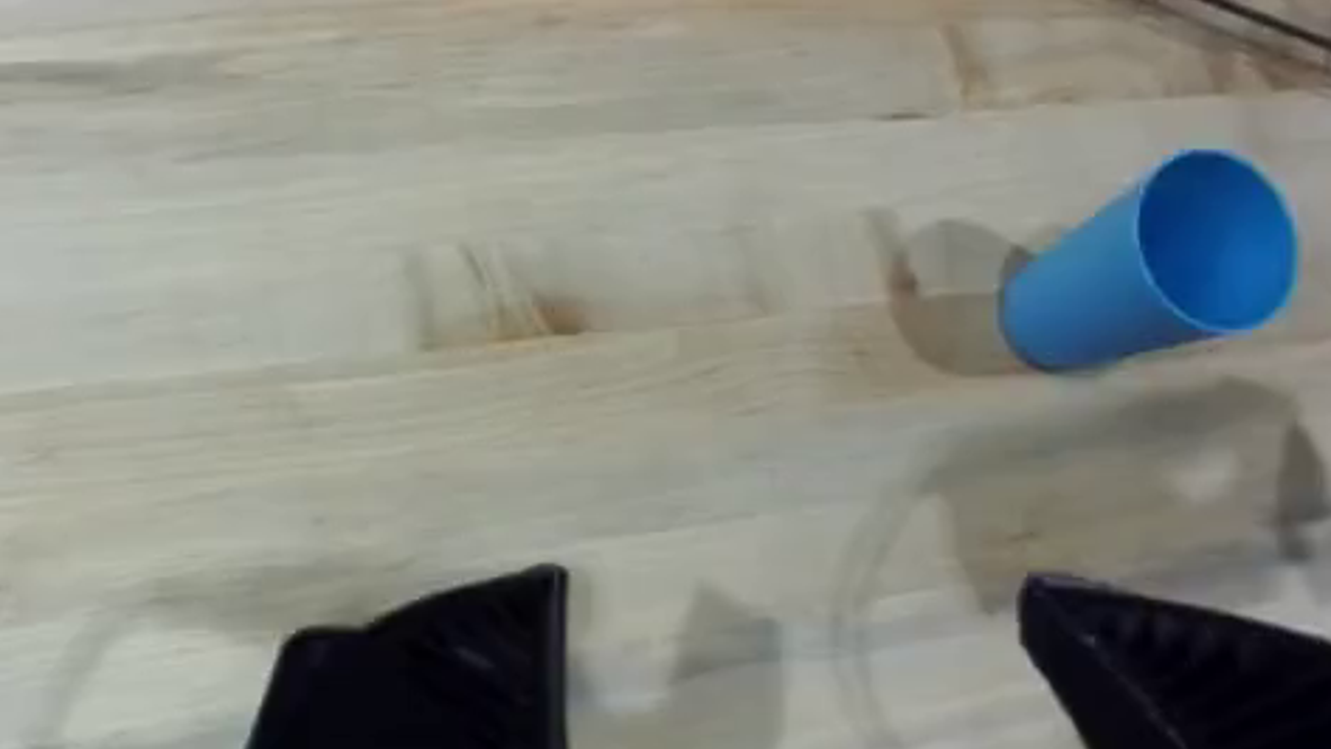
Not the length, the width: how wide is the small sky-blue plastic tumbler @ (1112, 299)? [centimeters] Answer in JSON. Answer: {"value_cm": 6.6}
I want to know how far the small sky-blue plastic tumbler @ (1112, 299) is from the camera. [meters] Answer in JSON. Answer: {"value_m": 0.423}
